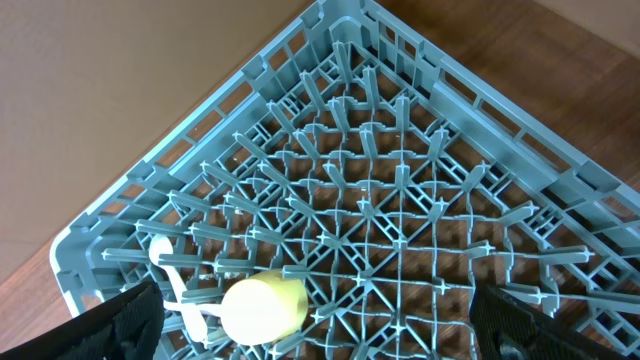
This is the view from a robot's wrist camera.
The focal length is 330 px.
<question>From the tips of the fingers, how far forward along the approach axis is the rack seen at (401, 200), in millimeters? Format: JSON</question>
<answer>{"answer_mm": 255}</answer>
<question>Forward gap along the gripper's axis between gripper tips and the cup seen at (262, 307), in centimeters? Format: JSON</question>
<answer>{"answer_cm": 14.7}</answer>
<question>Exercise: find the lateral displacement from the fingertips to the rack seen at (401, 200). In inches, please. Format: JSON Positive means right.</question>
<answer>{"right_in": 3.7}</answer>
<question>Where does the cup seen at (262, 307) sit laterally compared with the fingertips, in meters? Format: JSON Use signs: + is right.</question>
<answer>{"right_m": -0.050}</answer>
